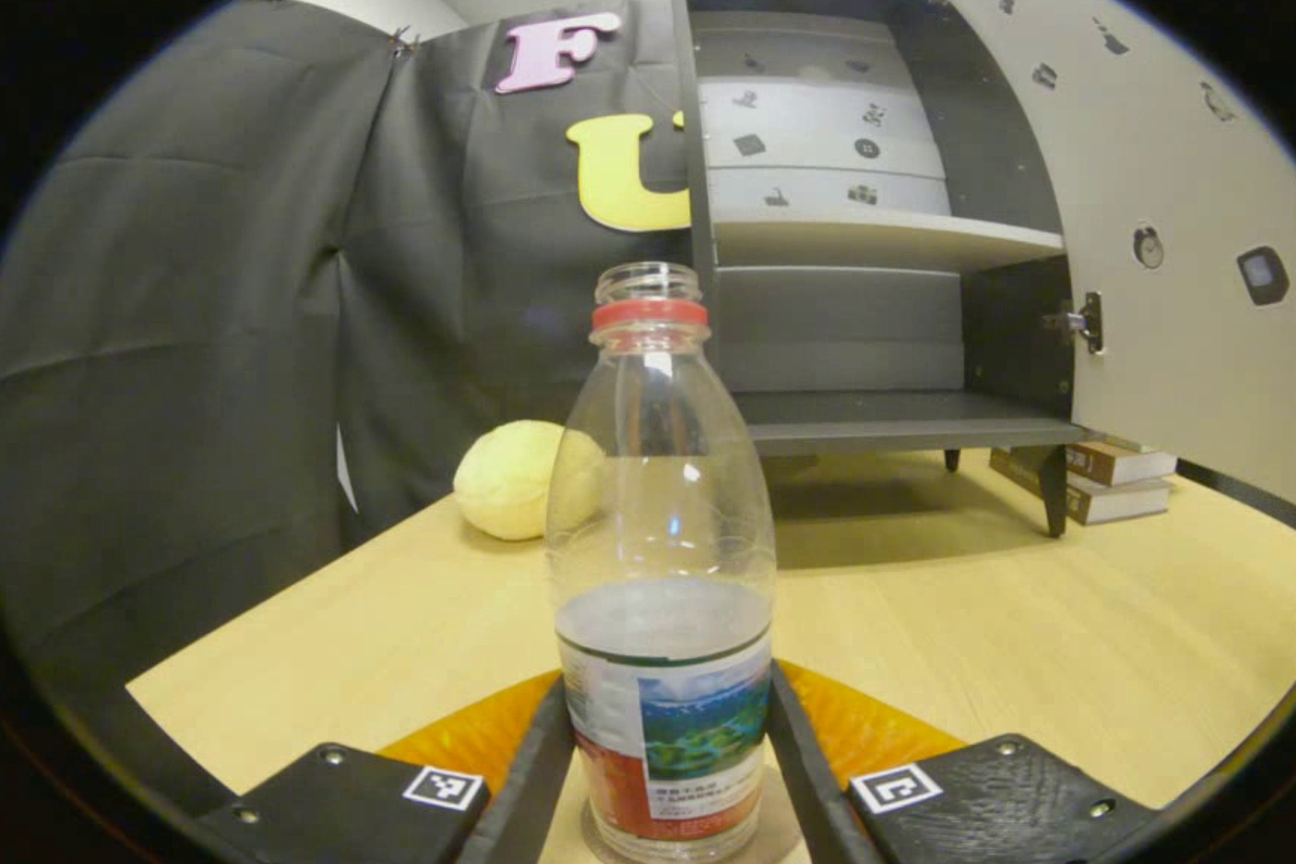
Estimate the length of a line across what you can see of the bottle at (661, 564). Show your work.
Physical span ≈ 5.3 cm
Opposite edges: (549, 576), (773, 553)
Span in pixels = √((773 - 549)² + (576 - 553)²) = 225 px
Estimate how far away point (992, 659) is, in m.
0.229
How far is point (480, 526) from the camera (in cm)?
46.5
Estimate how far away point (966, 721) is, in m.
0.183
